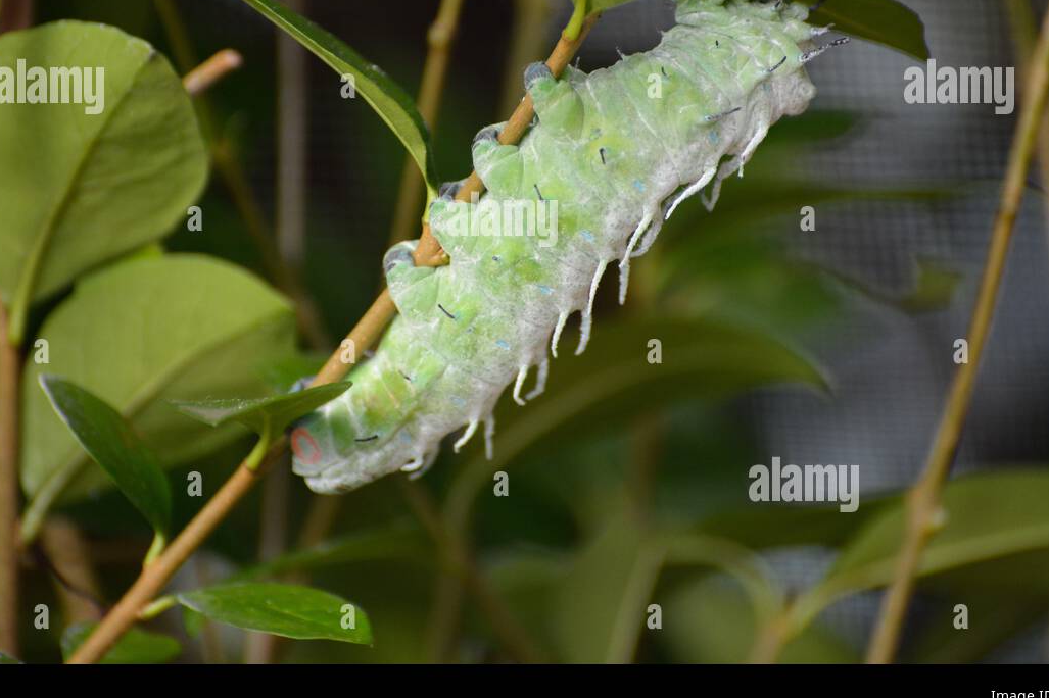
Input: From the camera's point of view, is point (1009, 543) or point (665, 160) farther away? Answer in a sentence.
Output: I'd go with point (1009, 543).
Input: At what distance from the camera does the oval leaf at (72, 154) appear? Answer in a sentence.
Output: I'd estimate 29.5 centimetres.
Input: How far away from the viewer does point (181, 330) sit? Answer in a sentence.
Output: The camera is 31.2 centimetres from point (181, 330).
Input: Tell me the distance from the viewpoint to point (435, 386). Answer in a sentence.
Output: It's 28.4 centimetres away.
